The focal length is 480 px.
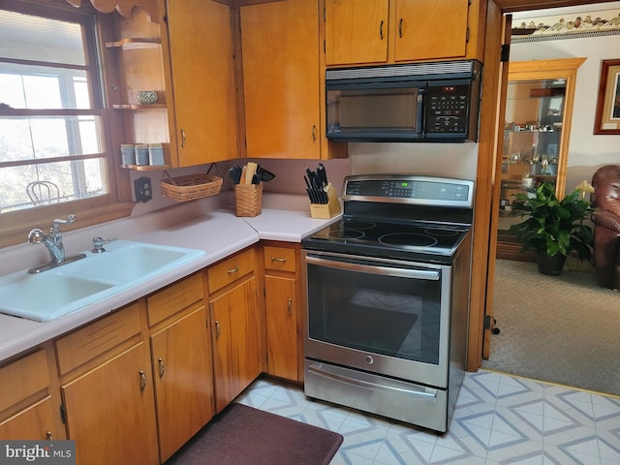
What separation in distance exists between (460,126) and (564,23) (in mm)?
3237

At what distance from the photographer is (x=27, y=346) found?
1339 millimetres

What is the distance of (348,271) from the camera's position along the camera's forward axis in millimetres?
2232

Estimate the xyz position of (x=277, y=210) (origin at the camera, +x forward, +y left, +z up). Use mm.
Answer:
(2973, 200, 134)

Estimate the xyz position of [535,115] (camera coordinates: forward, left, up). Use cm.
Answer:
(470, -220, 114)

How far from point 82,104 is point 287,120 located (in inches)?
39.6

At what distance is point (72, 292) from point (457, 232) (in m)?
1.78

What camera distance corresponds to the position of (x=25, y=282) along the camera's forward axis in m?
1.78

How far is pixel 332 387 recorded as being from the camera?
242 centimetres

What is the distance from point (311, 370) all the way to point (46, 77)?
1811 mm

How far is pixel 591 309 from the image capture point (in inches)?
141

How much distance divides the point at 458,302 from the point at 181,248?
1.32 metres

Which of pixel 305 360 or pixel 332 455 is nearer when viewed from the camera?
pixel 332 455

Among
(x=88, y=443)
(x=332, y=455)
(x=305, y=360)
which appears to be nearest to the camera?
(x=88, y=443)

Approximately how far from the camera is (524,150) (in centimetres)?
483

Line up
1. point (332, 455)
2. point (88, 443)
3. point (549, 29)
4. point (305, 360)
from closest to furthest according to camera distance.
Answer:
point (88, 443), point (332, 455), point (305, 360), point (549, 29)

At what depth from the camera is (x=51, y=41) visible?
6.71 ft

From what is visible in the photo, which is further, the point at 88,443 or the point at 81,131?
the point at 81,131

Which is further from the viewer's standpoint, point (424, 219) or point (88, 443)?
point (424, 219)

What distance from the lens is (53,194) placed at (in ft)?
6.85

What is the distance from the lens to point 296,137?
2.62m

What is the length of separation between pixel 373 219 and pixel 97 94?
1525 millimetres

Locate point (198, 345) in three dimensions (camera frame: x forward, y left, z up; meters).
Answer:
(2.10, 0.49, -0.49)
